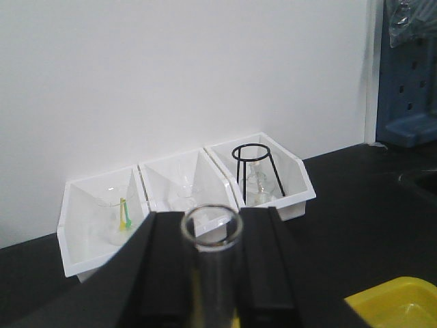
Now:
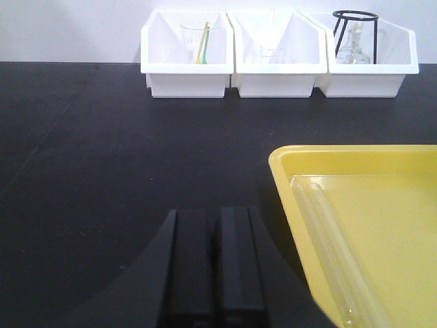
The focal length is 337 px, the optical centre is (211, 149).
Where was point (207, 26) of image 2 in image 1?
[122, 200]
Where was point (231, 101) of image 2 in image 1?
hidden
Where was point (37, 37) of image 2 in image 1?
out of view
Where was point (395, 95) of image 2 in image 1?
[303, 213]
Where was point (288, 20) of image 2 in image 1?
[196, 156]
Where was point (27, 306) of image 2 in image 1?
out of view
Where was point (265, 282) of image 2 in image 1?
on the gripper
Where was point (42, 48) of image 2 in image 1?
out of view
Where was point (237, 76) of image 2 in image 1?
hidden
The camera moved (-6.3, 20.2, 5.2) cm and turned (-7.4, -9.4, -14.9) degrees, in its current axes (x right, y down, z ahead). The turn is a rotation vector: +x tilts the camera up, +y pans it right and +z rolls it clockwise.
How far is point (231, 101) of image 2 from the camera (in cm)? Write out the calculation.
Same point in image 1: hidden, so can't triangulate
Depth ≈ 59.7 cm
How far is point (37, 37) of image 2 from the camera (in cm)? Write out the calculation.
Same point in image 1: out of view, so can't triangulate
Depth ≈ 73.8 cm
